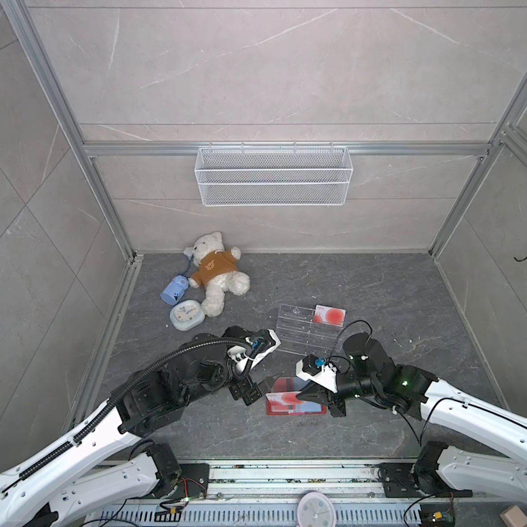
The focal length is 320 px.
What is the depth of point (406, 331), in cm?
102.1
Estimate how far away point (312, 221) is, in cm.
116.4
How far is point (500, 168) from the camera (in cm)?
95.4
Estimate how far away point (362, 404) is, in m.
0.869
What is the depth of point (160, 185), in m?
1.045
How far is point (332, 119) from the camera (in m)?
0.888
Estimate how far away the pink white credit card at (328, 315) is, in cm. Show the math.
Physical span ≈ 9.1 cm
Endpoints: (313, 312), (344, 318)
Span in pixels = √((344 - 313)² + (318 - 312)²) = 32 px
Distance from the camera = focal length × physical span / span in pixels = 320 × 9.1 / 32 = 91.0 cm
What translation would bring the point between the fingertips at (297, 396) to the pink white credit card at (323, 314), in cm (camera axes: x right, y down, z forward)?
9.6, -16.1, 21.7
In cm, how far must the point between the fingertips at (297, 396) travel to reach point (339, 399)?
10.4
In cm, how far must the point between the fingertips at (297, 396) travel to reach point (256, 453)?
20.6
